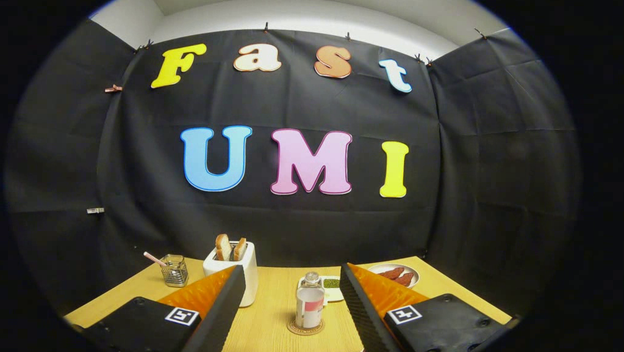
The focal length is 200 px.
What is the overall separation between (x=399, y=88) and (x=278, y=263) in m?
1.211

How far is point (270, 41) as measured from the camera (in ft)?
2.670

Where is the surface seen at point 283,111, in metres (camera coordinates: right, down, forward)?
(-0.120, -0.320, 0.818)

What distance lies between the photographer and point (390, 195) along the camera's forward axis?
90.9cm

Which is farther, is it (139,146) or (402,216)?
(402,216)

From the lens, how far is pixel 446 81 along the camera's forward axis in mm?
941

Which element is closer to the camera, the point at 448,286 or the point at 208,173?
the point at 448,286

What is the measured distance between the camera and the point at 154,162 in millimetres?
687

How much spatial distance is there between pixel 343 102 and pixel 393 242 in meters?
0.822

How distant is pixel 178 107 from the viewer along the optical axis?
0.716 metres

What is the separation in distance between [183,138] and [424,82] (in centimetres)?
140.7

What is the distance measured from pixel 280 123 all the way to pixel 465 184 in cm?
101.0

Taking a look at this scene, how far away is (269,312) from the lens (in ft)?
1.258

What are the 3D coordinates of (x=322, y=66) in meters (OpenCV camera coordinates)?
(0.065, -0.633, 0.867)

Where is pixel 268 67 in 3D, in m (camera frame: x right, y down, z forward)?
(-0.198, -0.598, 0.810)

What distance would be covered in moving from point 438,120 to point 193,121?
1328 mm

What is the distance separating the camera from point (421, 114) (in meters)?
0.981

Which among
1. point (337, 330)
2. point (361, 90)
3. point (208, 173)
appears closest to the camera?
point (337, 330)

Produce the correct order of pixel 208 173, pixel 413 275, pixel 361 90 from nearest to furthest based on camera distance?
pixel 413 275, pixel 208 173, pixel 361 90

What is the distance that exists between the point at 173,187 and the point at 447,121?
4.905 feet

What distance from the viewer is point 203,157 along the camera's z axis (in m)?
0.741

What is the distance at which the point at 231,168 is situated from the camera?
2.511 ft
